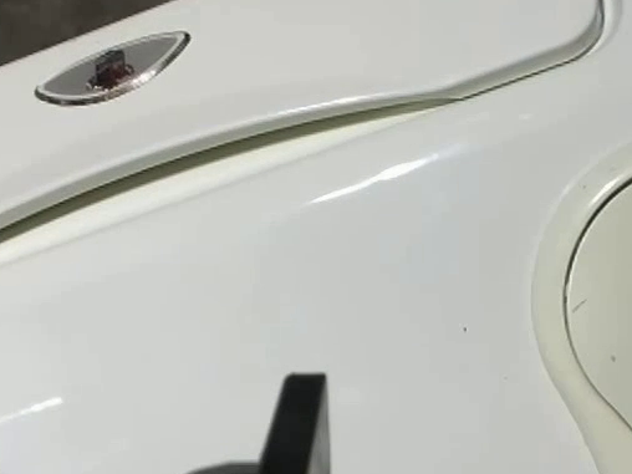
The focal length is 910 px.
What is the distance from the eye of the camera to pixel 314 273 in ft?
1.490

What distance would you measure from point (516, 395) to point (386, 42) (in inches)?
7.43

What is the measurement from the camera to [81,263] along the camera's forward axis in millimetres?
494

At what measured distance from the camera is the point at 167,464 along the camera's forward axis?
46.9 centimetres

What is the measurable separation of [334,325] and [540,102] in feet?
0.482

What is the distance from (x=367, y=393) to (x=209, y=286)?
97 millimetres

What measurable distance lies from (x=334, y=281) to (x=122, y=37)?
0.663 feet

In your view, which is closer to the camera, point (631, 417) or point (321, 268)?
point (631, 417)

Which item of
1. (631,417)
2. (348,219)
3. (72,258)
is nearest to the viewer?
(631,417)

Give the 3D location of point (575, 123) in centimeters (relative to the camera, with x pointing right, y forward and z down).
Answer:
(12.3, 42.6, -5.4)

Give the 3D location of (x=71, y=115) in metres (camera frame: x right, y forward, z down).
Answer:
(-0.135, 0.531, -0.067)

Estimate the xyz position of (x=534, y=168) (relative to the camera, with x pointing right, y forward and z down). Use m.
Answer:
(0.104, 0.429, -0.033)

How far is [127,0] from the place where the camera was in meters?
1.533

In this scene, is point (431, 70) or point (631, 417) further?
point (431, 70)

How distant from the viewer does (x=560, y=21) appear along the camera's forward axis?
43.8 cm

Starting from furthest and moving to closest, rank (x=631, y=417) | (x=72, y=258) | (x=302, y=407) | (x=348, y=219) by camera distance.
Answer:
(x=72, y=258)
(x=348, y=219)
(x=631, y=417)
(x=302, y=407)

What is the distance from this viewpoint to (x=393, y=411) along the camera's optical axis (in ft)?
1.442

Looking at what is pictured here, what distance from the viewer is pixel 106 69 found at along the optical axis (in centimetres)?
53.6

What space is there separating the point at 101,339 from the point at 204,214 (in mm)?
84

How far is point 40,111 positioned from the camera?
1.777 feet

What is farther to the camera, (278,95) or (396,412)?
(278,95)

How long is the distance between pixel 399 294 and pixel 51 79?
25.0 cm

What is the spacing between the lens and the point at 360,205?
451mm
